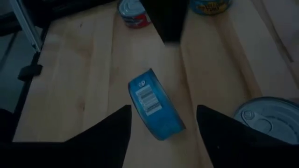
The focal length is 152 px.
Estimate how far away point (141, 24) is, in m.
0.306
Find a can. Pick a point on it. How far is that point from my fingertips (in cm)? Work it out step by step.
Where the fingertips would meet: at (164, 110), depth ≈ 10.9 cm
Can: at (155, 112), depth ≈ 14.8 cm
Ahead = object depth - fingertip depth = 14.8 - 10.9 = 3.9 cm
Right of the fingertips ≈ -0.5 cm
Down from the fingertips ≈ 0.8 cm
Total distance = √(ahead² + right² + down²) = √(3.9² + (-0.5)² + 0.8²) = 4.0 cm
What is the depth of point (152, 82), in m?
0.154
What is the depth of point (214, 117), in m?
0.083
